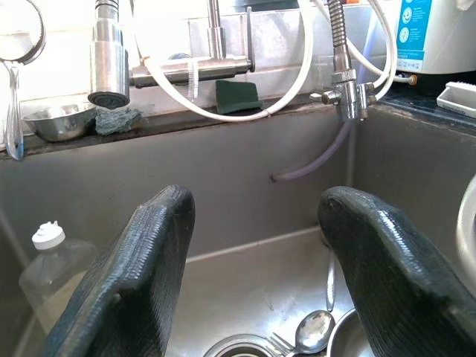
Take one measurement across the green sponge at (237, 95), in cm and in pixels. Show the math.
Real size ≈ 6.1 cm
Edges: (216, 97), (257, 94)
Size in pixels = √((257 - 216)² + (97 - 94)²) = 41 px
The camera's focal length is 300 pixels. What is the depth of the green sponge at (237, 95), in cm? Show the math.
Distance = focal length × real size / size in pixels = 300 × 6.1 / 41 = 44.6 cm
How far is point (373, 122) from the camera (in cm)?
41.3
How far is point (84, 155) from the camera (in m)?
0.371
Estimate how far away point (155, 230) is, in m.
0.067
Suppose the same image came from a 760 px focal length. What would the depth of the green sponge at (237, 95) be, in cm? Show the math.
Distance = focal length × real size / size in pixels = 760 × 6.1 / 41 = 113.1 cm
